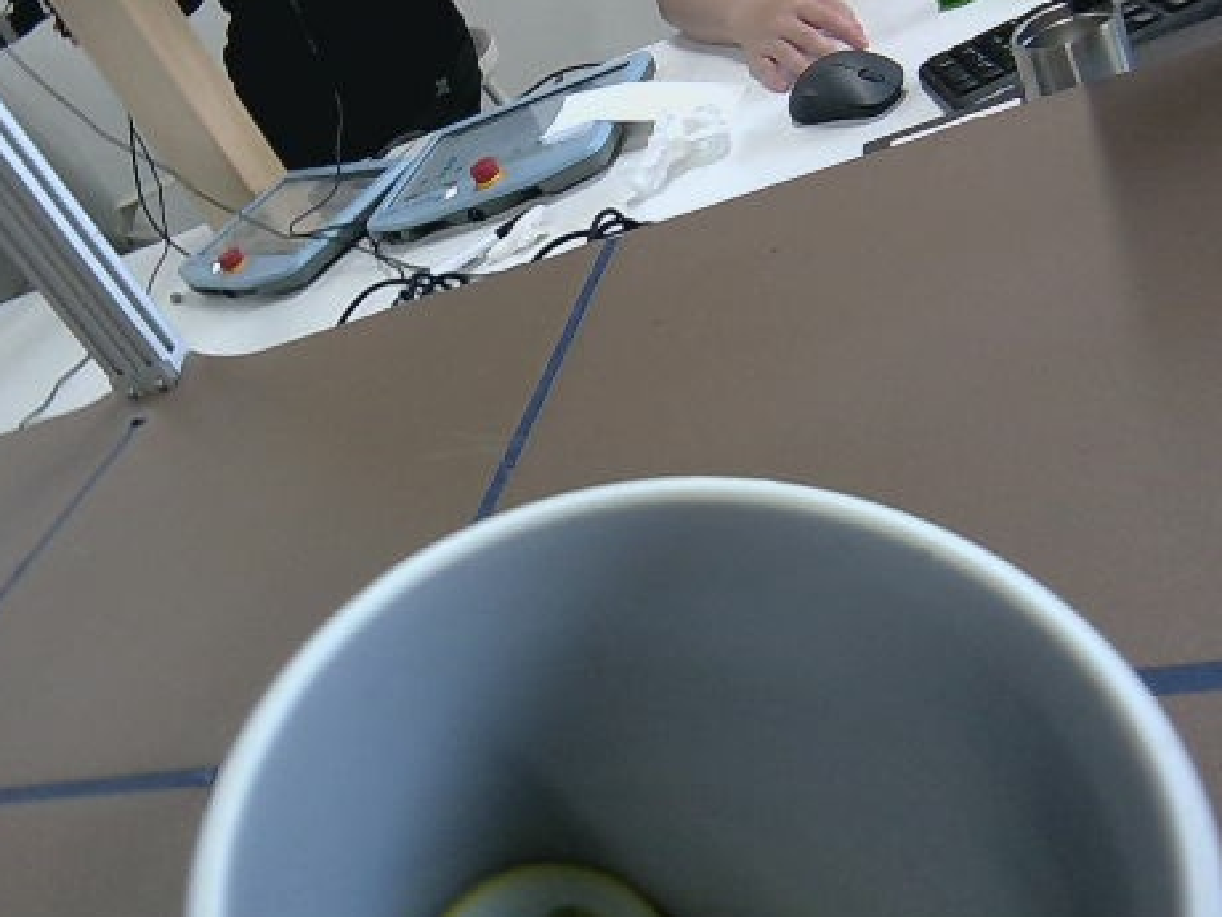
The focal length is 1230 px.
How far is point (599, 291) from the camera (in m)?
0.734
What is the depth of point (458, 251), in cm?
118.3
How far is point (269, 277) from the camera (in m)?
1.328
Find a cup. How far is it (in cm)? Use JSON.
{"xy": [771, 703], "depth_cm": 15.1}
